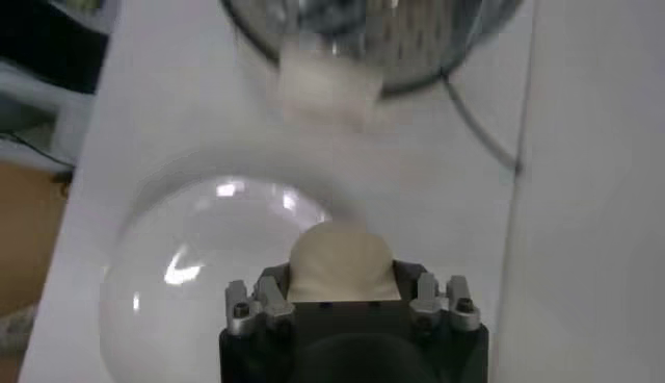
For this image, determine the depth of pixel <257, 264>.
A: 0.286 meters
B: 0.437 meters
B: 0.437 meters
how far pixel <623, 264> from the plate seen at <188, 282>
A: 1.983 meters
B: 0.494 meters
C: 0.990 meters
B: 0.494 meters
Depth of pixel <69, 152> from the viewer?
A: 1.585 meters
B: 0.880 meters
B: 0.880 meters
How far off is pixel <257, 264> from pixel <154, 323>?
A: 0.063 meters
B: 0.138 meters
B: 0.138 meters
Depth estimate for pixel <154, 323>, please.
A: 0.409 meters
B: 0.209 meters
A: 0.409 meters
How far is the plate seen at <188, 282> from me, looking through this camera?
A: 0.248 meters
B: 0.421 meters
B: 0.421 meters
